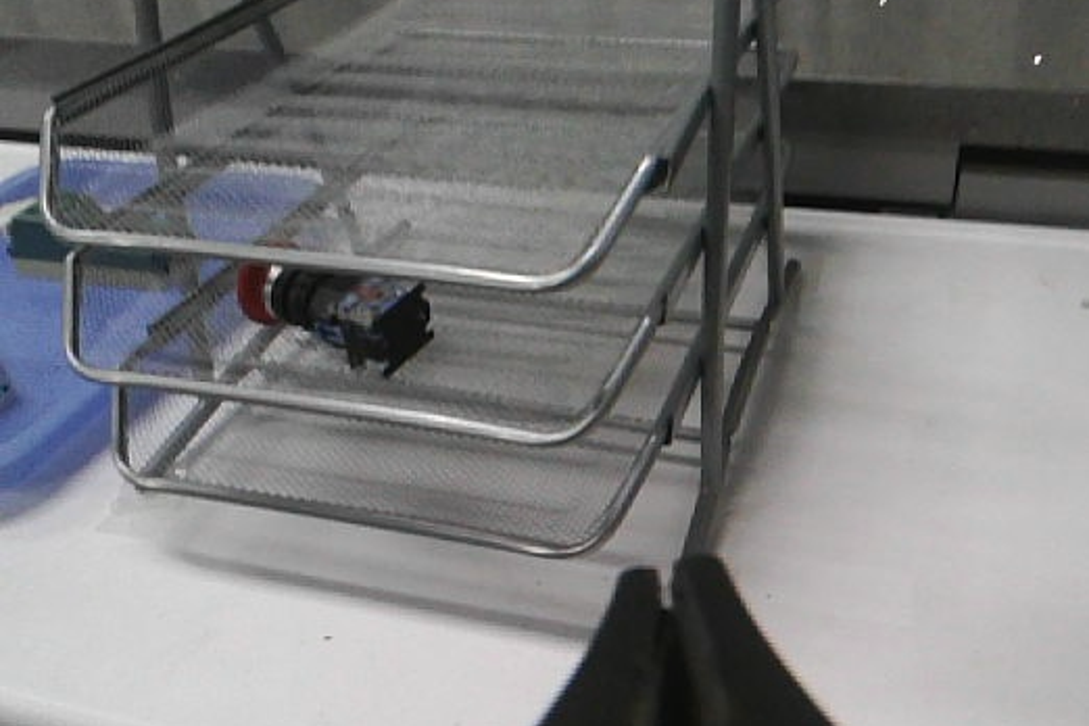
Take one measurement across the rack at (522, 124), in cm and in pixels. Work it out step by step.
Actual size ≈ 34.7 cm
Opposite edges: (49, 220), (781, 220)
Size in pixels = 781 - 49 = 732 px
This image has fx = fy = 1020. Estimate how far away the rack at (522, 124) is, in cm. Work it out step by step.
Depth = focal length * actual size / size in pixels = 1020 * 34.7 / 732 = 48.4 cm
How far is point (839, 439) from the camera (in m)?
0.52
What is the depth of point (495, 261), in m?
0.37
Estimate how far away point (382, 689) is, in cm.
41.3
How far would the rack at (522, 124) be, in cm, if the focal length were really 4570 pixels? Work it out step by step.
Depth = focal length * actual size / size in pixels = 4570 * 34.7 / 732 = 216.6 cm
